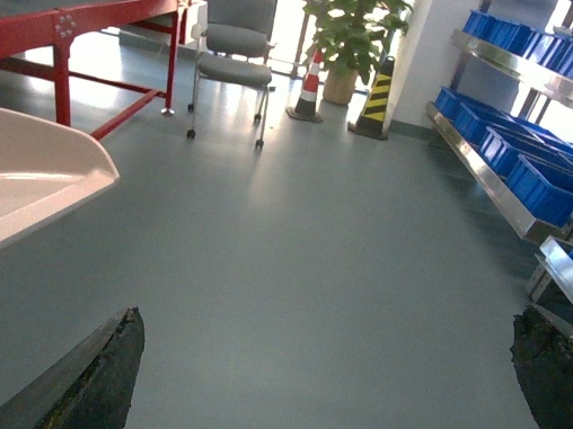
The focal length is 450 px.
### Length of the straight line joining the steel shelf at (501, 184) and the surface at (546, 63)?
The distance is about 0.638 metres.

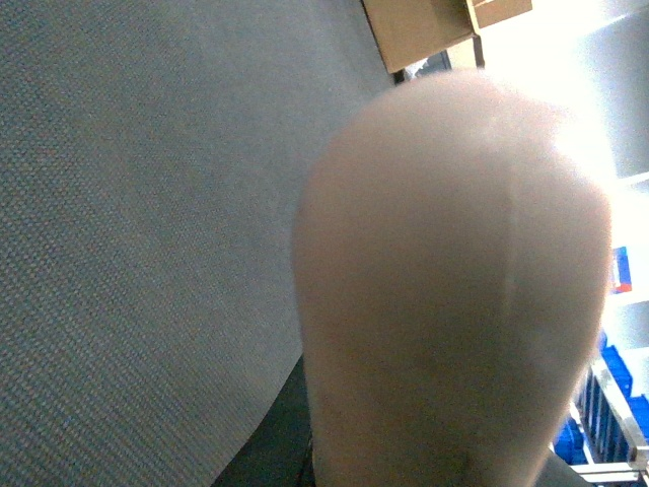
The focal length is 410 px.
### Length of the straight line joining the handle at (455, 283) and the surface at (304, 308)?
The distance is about 0.021 metres.

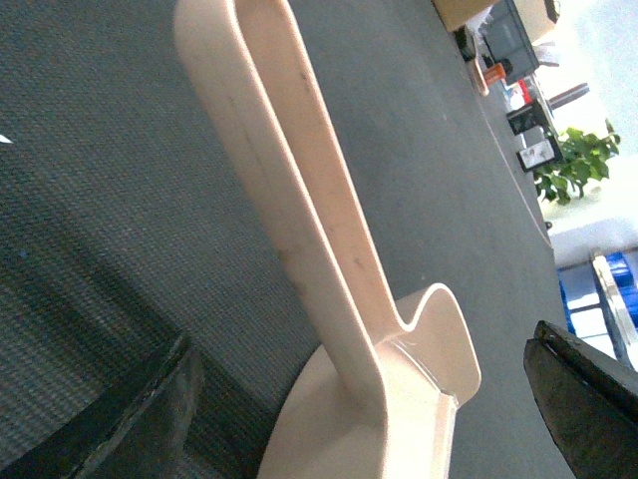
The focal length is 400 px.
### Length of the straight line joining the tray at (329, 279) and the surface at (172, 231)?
The distance is about 0.091 metres.

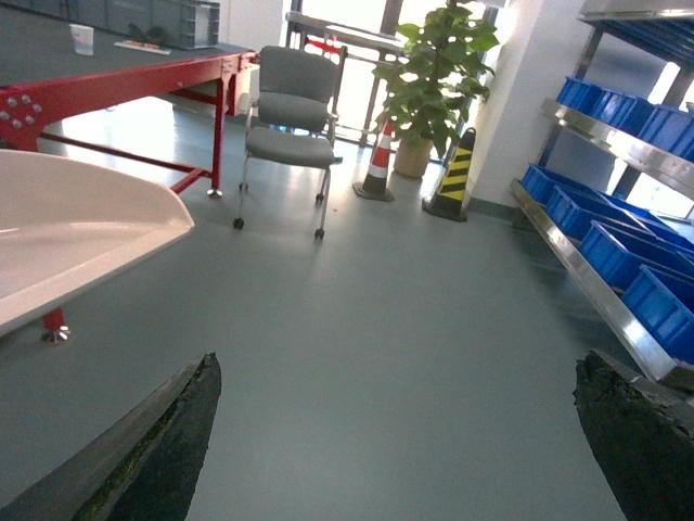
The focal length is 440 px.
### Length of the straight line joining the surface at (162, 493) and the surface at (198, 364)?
The distance is about 0.025 metres.

